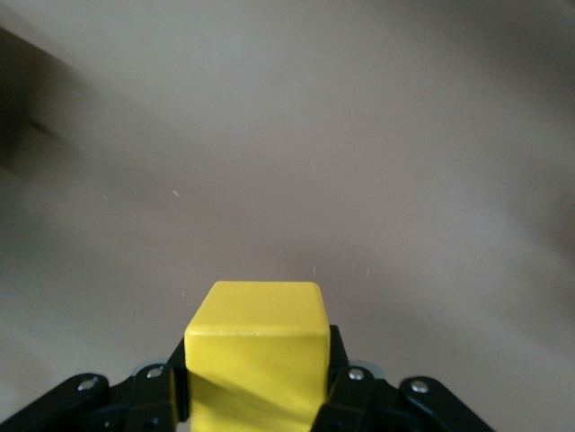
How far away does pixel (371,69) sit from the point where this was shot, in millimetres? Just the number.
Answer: 451
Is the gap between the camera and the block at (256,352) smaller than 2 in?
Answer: nope
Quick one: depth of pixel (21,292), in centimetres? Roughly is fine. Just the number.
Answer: 53
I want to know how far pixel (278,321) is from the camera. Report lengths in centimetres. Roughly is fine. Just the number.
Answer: 12
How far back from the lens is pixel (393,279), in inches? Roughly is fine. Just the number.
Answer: 19
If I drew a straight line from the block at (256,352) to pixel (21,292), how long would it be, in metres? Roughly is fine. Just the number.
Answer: 0.58
